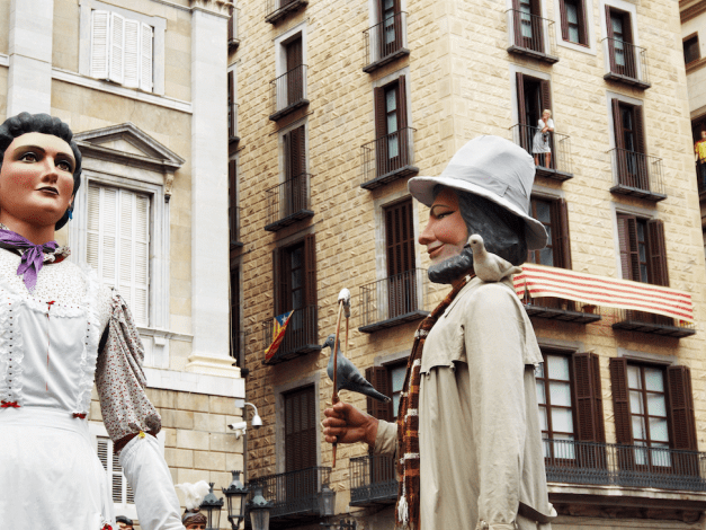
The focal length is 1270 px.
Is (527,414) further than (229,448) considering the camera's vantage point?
No

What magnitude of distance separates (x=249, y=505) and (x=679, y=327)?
14588 millimetres

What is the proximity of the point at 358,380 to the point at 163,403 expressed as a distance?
16639 millimetres

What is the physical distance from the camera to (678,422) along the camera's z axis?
30.1 m

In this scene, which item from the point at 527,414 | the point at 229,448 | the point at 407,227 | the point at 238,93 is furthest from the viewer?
the point at 238,93

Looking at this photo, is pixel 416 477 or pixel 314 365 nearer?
pixel 416 477

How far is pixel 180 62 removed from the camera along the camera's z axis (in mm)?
23372

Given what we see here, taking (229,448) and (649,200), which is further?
(649,200)

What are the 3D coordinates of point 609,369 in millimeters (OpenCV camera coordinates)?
(5902, 2394, 29178)

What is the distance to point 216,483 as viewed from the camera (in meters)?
22.1

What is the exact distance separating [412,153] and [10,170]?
24599 millimetres

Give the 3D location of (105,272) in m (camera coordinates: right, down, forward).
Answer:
(-4.17, 0.12, 21.45)

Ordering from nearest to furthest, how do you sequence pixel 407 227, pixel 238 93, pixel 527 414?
1. pixel 527 414
2. pixel 407 227
3. pixel 238 93

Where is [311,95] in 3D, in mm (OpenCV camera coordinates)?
(-1048, -4265, 31978)

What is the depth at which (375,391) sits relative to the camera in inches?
205

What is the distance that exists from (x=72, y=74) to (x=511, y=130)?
1102 cm

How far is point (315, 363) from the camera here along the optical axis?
1187 inches

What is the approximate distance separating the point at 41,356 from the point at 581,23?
28.8 metres

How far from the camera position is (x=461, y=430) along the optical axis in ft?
14.6

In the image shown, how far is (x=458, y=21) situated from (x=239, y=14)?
8.50m

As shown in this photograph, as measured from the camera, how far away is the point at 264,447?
31.4 metres

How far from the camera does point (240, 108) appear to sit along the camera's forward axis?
34320 millimetres

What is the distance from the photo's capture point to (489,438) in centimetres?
419
